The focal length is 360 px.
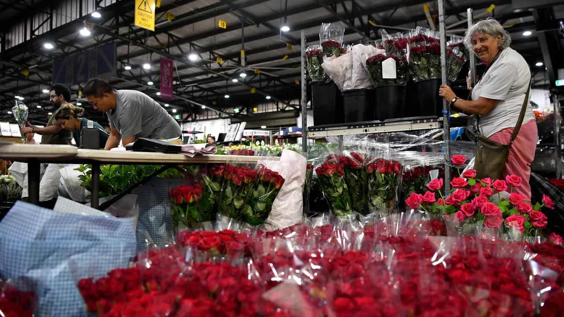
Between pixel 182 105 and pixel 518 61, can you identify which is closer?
pixel 518 61

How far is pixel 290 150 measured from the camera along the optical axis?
6.70ft

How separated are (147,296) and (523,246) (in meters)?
1.00

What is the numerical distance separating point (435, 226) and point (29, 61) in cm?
1648

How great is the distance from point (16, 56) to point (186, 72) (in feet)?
19.6

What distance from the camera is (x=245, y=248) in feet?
3.36

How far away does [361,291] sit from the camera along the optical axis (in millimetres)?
673

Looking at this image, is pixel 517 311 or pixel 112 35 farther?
pixel 112 35

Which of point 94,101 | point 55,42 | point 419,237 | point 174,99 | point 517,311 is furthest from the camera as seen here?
point 174,99

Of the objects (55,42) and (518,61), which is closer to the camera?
(518,61)

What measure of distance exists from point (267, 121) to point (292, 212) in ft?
55.7

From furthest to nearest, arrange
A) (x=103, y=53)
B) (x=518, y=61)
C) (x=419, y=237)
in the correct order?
(x=103, y=53) → (x=518, y=61) → (x=419, y=237)

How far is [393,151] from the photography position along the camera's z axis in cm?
252

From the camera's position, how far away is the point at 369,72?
253 centimetres

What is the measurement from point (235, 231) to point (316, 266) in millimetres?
406

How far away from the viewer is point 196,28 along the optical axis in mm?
10539

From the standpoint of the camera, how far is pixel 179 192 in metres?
1.51

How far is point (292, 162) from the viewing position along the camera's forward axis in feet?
6.37

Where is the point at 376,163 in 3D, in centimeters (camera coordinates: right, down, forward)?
(55, 3, 212)

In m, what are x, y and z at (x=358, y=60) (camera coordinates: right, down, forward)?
(0.53, -0.68, 2.54)

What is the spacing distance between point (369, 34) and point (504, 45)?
7584 mm

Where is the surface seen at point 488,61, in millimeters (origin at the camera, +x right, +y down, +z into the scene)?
(1337, -628, 2350)

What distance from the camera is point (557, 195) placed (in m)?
2.60
